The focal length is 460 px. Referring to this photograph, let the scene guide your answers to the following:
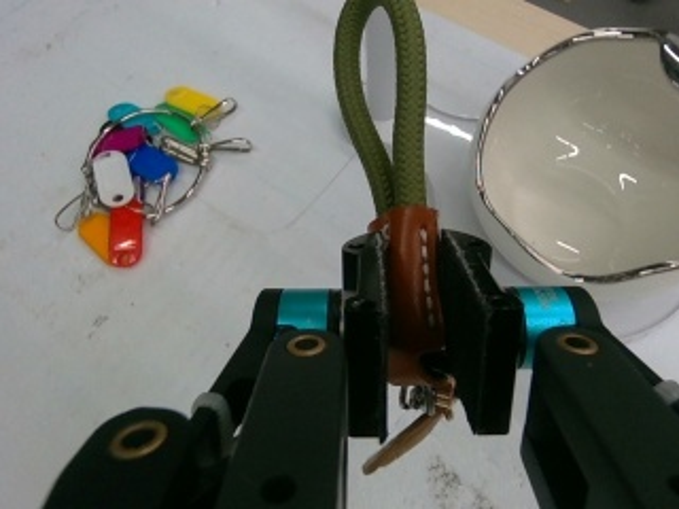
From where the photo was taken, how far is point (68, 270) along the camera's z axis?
310 millimetres

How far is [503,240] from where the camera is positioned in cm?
22.7

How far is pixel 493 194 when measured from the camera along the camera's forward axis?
261mm

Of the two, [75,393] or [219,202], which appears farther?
[219,202]

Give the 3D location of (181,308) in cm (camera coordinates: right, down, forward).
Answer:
(-9.8, 3.4, 29.3)

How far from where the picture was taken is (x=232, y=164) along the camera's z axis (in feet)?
1.09

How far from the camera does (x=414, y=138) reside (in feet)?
0.40

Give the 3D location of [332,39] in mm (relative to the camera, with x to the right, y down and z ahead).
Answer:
(-5, -175, 375)

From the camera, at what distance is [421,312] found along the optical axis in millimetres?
104

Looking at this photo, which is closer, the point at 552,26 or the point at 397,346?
the point at 397,346

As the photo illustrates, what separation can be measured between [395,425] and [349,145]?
192 millimetres

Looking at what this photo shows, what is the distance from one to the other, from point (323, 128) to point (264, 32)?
112mm

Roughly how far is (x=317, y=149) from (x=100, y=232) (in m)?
0.16

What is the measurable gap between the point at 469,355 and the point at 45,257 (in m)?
0.32

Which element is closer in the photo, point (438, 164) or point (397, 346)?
point (397, 346)

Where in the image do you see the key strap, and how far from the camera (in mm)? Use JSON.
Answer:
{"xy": [397, 200], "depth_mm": 125}

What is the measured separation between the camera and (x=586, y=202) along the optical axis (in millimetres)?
279

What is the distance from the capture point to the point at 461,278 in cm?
9.0
